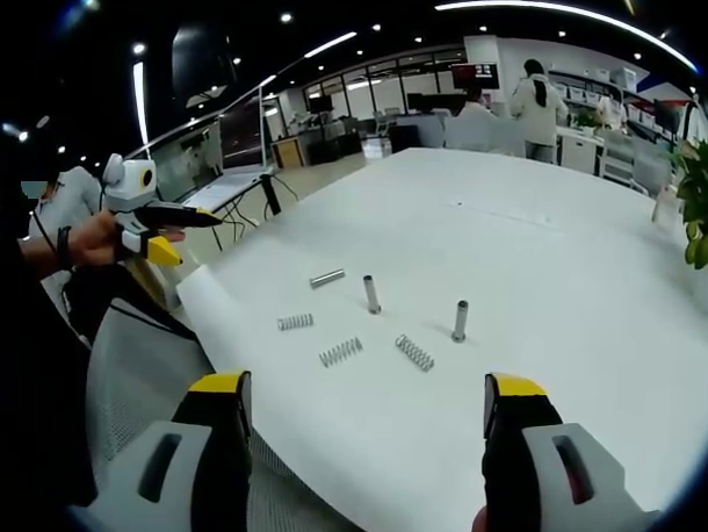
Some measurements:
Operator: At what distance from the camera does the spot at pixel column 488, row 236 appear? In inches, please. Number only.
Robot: 16.0
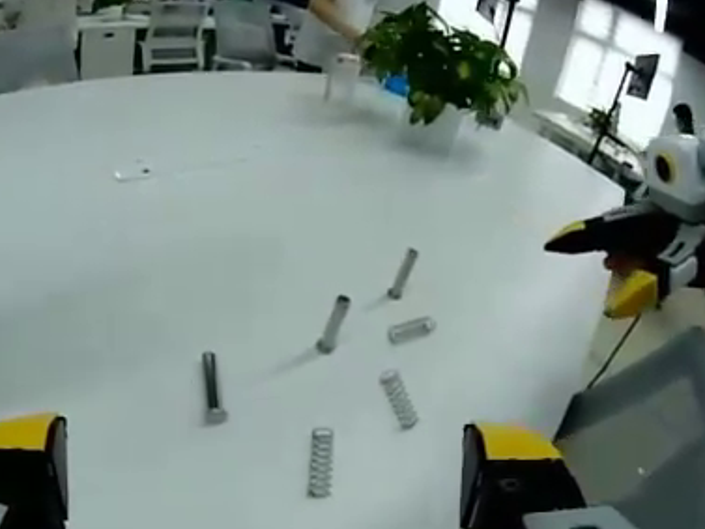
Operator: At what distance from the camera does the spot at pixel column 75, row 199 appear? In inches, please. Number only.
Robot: 15.6
